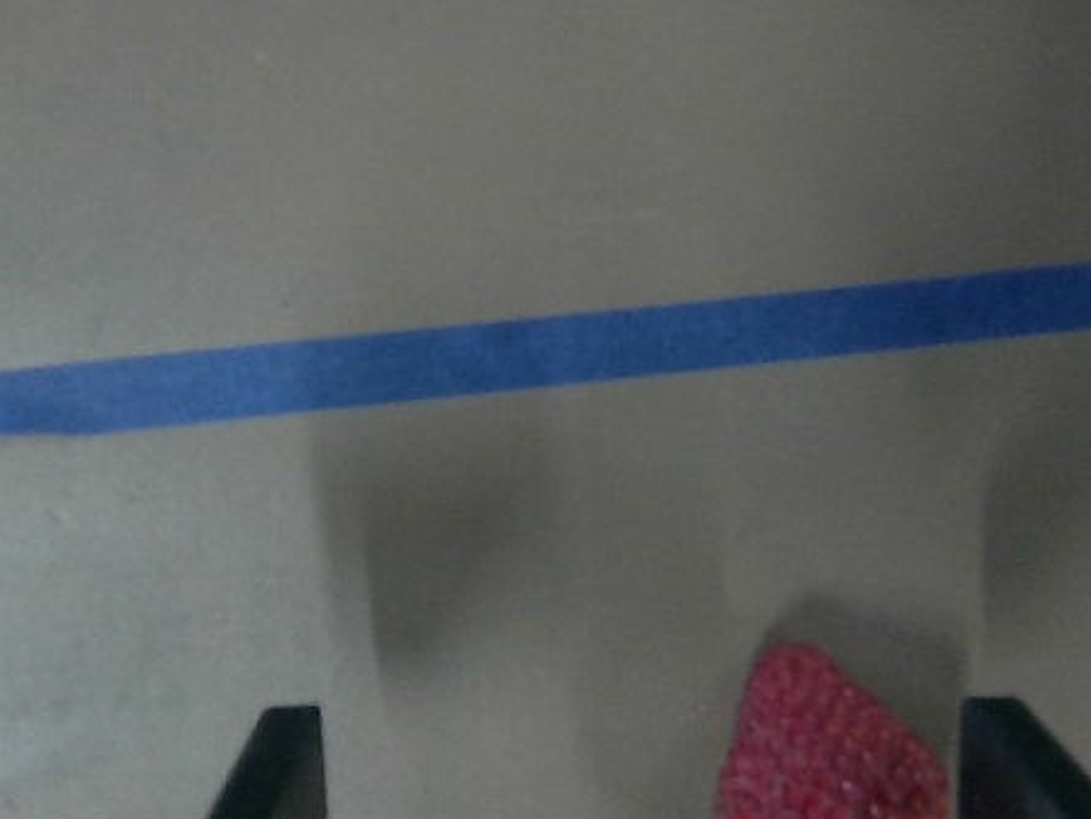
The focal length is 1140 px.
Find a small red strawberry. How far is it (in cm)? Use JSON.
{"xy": [829, 788], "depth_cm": 15.0}
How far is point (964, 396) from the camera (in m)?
0.168
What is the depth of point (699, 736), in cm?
17.3
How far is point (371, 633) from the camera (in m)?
0.165
